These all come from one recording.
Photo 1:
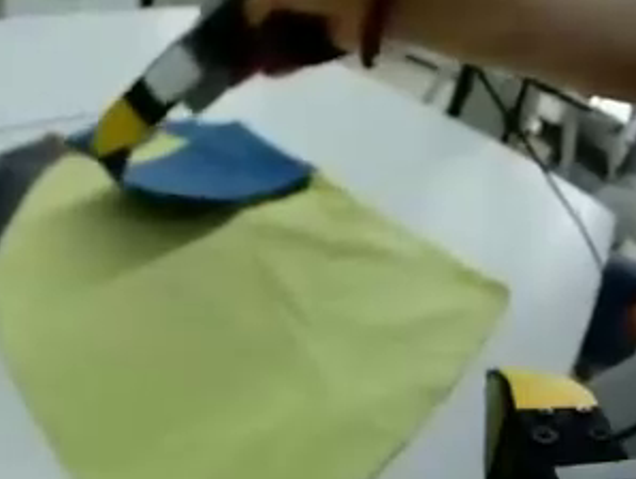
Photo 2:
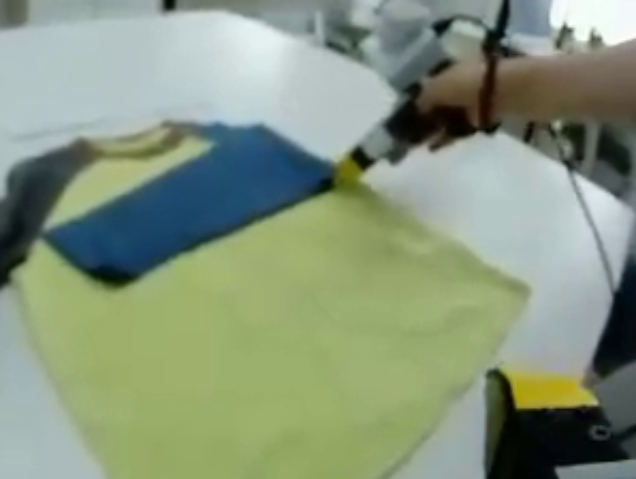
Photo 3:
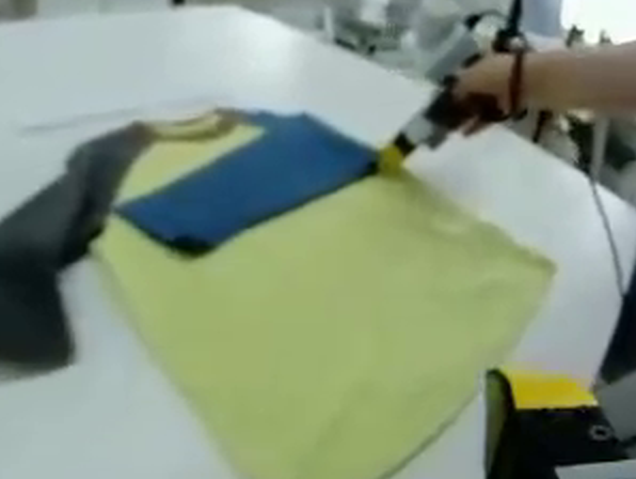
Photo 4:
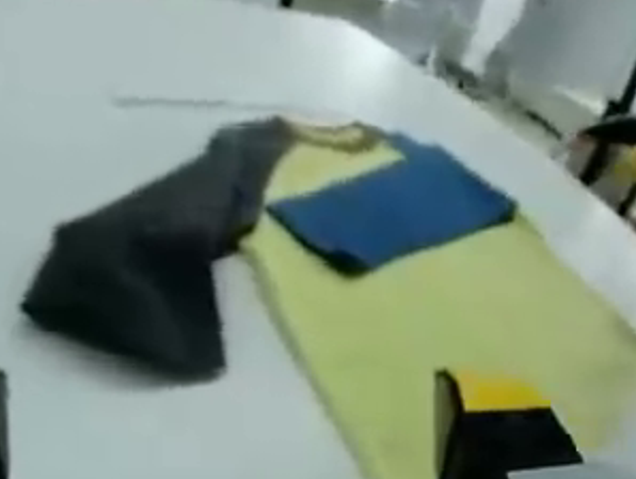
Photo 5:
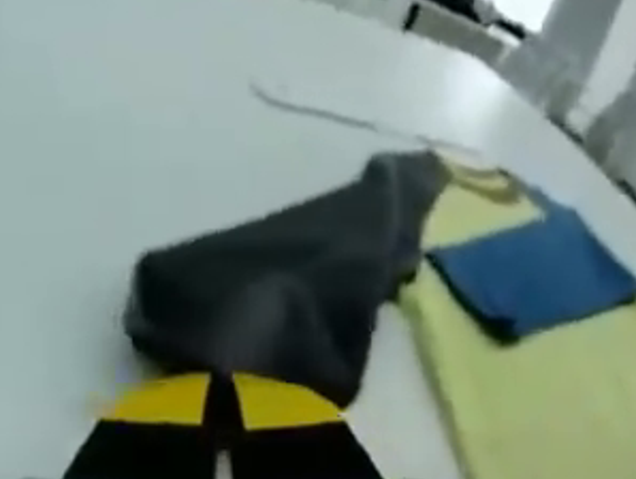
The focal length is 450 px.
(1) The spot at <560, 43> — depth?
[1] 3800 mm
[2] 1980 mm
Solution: [1] 3800 mm
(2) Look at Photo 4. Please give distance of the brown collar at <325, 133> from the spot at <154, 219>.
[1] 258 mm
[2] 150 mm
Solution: [1] 258 mm
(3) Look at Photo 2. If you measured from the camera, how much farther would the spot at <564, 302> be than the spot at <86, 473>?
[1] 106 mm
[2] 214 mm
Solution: [2] 214 mm
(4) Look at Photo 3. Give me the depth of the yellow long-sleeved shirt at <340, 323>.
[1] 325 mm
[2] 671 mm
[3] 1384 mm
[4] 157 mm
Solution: [1] 325 mm
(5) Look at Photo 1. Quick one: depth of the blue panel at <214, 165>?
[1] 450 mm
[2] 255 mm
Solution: [1] 450 mm
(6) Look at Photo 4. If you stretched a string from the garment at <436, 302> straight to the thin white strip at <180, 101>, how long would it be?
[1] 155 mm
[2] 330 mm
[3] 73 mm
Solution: [2] 330 mm
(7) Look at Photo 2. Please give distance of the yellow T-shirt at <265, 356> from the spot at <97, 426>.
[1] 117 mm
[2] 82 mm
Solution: [1] 117 mm
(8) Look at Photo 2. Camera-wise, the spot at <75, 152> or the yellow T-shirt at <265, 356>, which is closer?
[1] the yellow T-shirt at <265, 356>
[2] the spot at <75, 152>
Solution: [1] the yellow T-shirt at <265, 356>
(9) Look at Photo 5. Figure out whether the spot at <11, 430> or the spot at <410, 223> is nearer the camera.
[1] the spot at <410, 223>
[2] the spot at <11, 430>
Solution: [2] the spot at <11, 430>
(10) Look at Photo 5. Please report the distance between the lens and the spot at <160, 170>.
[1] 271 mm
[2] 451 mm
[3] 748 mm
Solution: [1] 271 mm
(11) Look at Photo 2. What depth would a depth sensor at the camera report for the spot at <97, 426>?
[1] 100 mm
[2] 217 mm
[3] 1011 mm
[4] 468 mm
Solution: [2] 217 mm
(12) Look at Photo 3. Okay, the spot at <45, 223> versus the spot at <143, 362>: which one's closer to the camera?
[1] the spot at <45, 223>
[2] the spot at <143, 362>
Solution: [2] the spot at <143, 362>
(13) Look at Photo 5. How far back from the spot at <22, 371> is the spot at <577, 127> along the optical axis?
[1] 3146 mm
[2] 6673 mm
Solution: [1] 3146 mm
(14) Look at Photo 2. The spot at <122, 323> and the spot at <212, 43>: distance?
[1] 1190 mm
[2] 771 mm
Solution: [2] 771 mm
